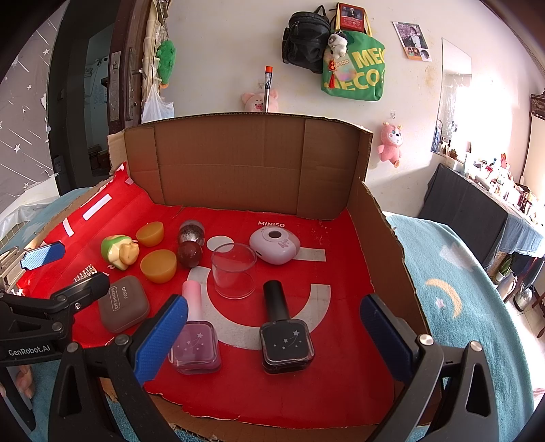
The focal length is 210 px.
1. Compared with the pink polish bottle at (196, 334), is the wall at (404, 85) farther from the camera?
Yes.
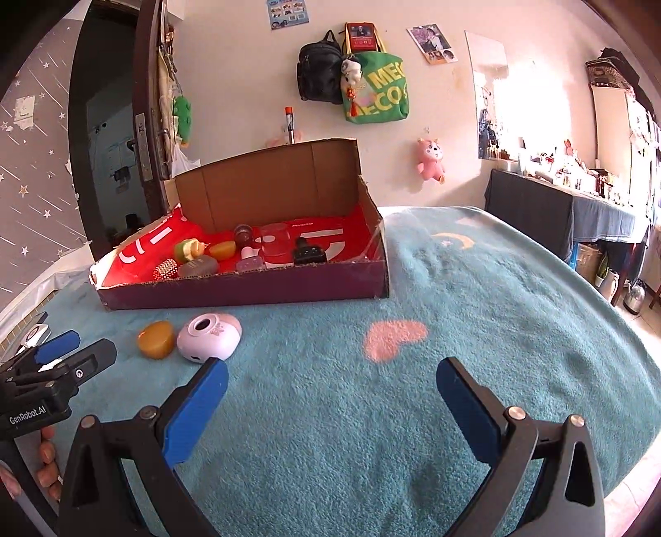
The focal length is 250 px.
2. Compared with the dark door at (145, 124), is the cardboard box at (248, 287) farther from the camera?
No.
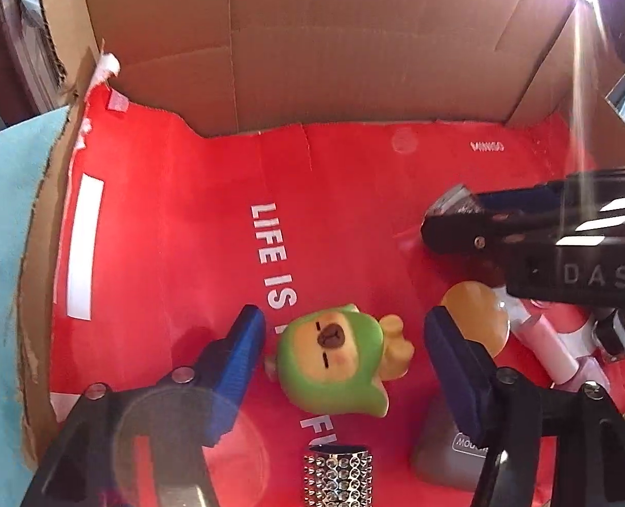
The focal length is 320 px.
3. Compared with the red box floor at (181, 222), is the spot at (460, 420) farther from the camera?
No.
